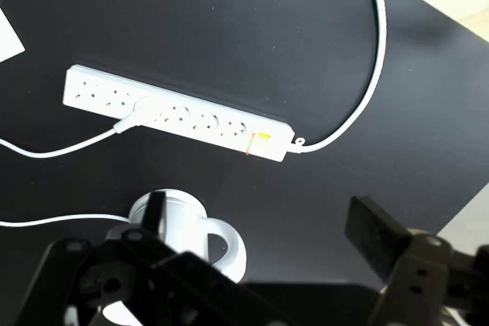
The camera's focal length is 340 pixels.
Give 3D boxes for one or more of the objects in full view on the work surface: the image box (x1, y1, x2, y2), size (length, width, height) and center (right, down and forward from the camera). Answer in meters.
1. white power strip: [63, 65, 294, 162], [0.321, 0.058, 0.041], [-0.090, -0.072, 0.479] m

